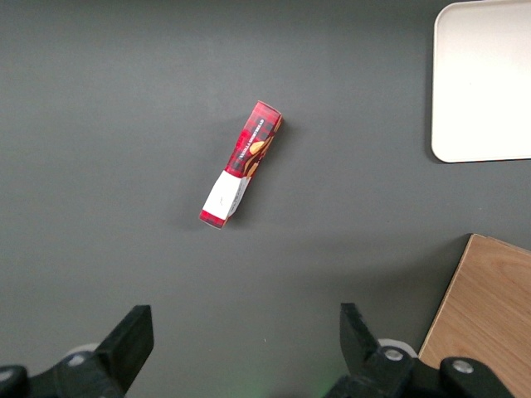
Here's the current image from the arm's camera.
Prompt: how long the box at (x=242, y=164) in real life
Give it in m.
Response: 0.220 metres

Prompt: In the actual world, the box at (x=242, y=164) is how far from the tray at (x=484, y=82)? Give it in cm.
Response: 44.9 centimetres

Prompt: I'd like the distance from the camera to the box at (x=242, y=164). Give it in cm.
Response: 52.8 centimetres

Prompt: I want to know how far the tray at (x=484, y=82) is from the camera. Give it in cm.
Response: 56.1 centimetres

